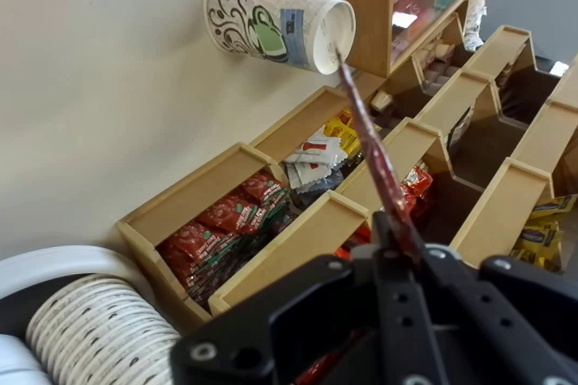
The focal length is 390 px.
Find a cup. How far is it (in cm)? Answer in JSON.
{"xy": [291, 32], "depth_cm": 31.3}
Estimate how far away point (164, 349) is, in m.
0.303
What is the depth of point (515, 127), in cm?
58.8
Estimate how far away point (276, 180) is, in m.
0.443
